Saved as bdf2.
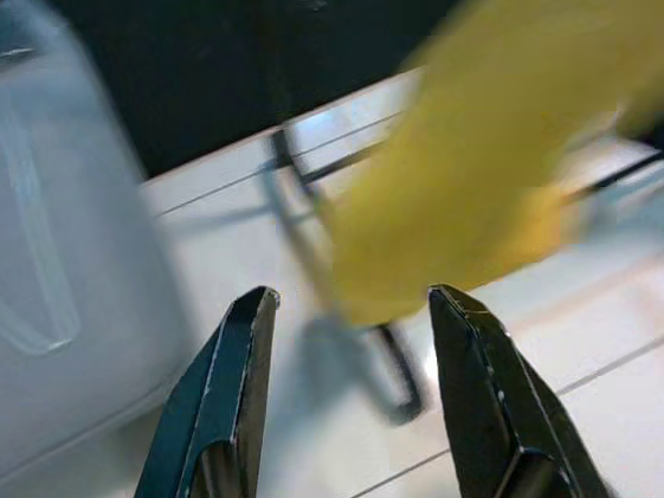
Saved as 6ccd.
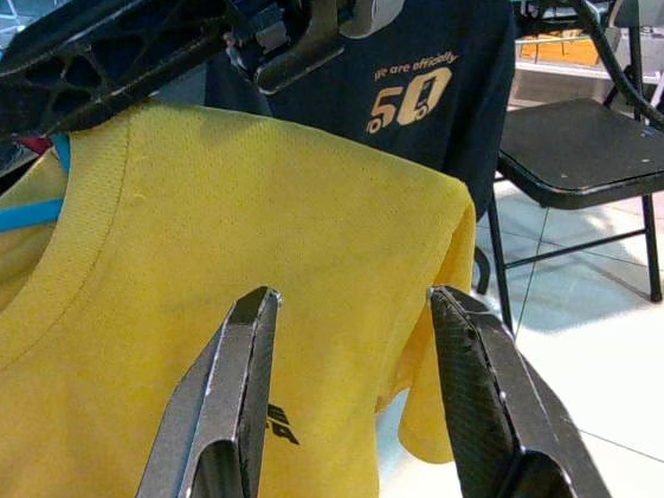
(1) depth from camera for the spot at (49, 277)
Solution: Somewhere near 14.6 cm.
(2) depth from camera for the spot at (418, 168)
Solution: 18.2 cm from the camera.
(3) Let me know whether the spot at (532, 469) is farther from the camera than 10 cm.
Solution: No.
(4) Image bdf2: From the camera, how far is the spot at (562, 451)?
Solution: The depth is 6.8 cm.
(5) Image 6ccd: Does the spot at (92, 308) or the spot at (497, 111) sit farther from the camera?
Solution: The more distant is the spot at (497, 111).
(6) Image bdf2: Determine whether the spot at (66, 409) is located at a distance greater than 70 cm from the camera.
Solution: No.
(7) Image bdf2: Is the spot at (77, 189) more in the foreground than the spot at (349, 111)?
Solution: Yes.
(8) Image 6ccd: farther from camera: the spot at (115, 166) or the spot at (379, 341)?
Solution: The more distant is the spot at (379, 341).
